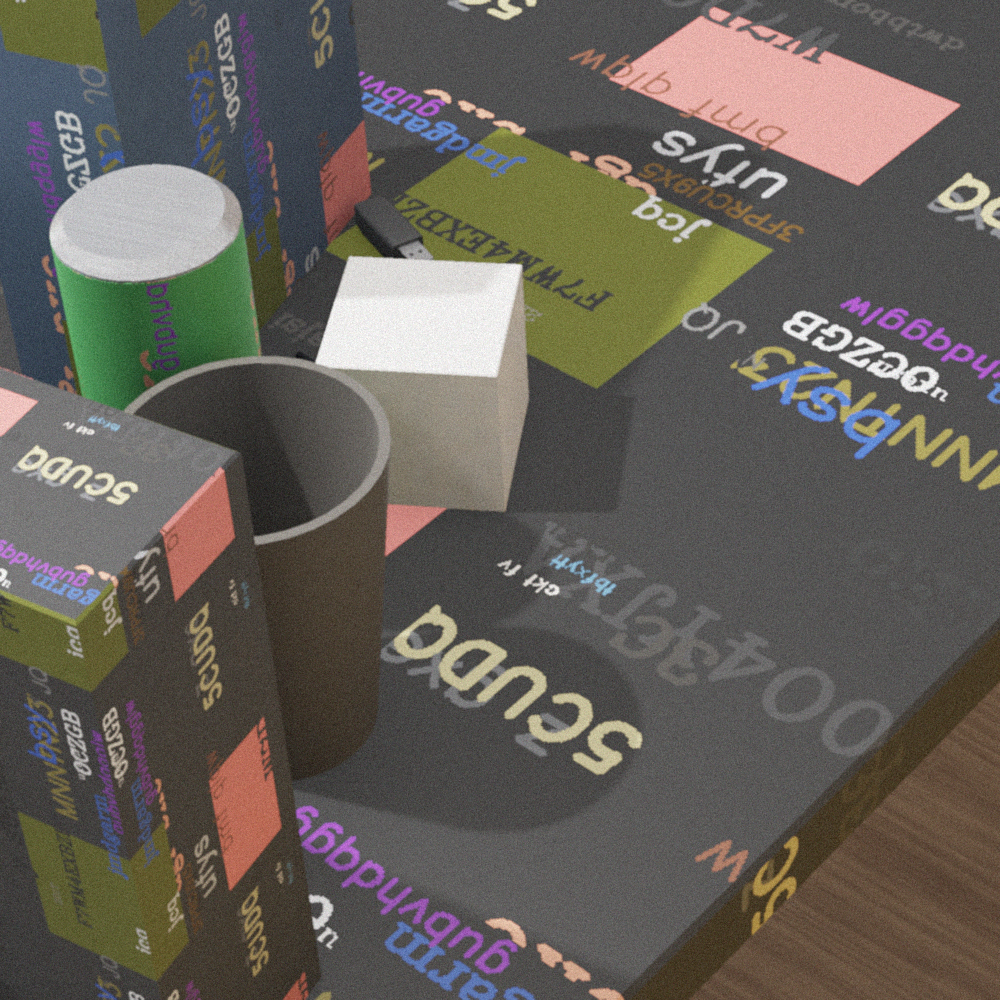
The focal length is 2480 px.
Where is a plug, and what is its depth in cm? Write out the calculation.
Location: (389, 230)
Edge pixels: (376, 248), (407, 220)
Span in pixels = √((407 − 376)² + (248 − 220)²) = 42 px
Physical span ≈ 1.5 cm
Depth = focal length × physical span ÷ span in pixels = 2480 × 1.5 ÷ 42 = 88.6 cm
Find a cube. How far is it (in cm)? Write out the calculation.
Location: (438, 372)
Edge pixels: (416, 505), (428, 260)
Span in pixels = √((428 − 416)² + (505 − 260)²) = 245 px
Physical span ≈ 7.8 cm
Depth = focal length × physical span ÷ span in pixels = 2480 × 7.8 ÷ 245 = 79.0 cm
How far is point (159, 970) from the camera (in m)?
0.570
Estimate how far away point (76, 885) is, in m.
0.562
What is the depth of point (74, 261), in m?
0.673
